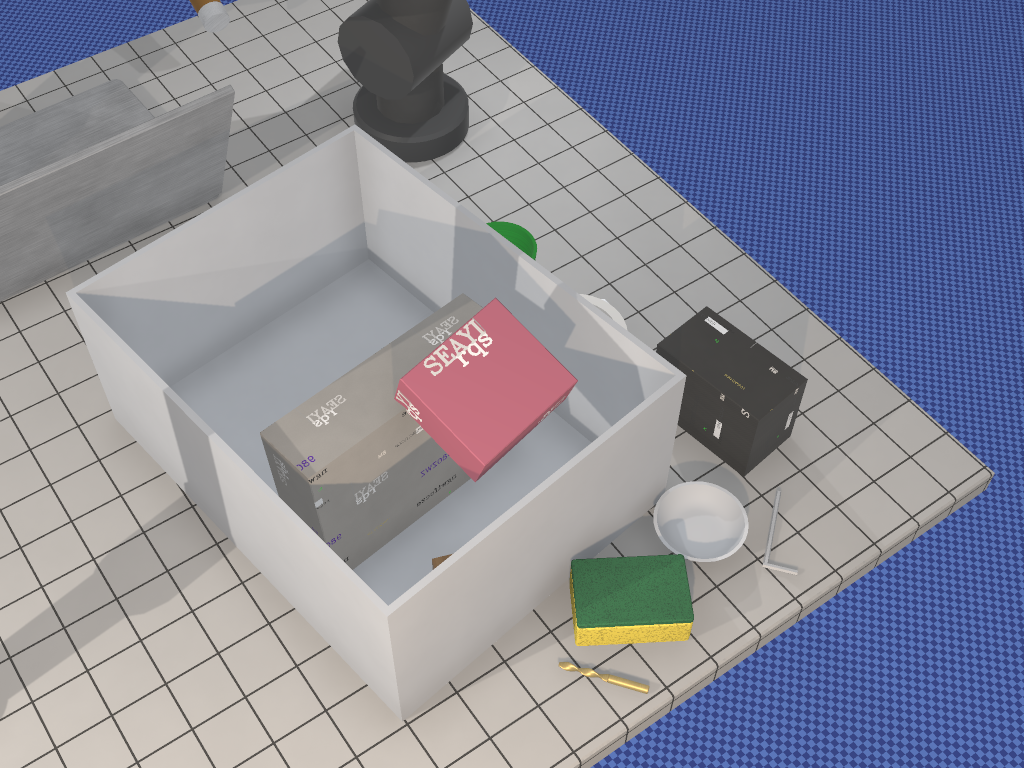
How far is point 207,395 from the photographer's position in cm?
117.8

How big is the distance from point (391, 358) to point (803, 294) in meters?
1.346

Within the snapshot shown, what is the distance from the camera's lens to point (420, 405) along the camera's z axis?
3.137 ft

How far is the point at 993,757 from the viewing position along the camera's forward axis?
170.6 cm

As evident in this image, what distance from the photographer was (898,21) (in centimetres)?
270.1

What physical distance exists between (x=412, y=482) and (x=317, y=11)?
0.739 metres

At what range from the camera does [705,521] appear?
1096 mm

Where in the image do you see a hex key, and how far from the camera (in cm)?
[770,539], 108.6 cm

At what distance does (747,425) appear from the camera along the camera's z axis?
1.080 meters

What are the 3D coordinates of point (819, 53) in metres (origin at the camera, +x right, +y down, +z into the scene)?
(0.632, -0.679, 2.632)

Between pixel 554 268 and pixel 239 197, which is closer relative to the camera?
pixel 239 197

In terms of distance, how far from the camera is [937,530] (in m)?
1.924

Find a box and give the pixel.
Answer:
[484,389]

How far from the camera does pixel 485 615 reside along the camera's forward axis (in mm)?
979

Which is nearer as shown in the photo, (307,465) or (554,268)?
(307,465)

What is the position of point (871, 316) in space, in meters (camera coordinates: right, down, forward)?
(0.614, -0.115, 2.188)

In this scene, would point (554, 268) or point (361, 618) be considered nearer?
point (361, 618)

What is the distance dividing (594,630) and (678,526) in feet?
0.450

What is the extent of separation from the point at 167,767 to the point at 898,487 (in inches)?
25.61
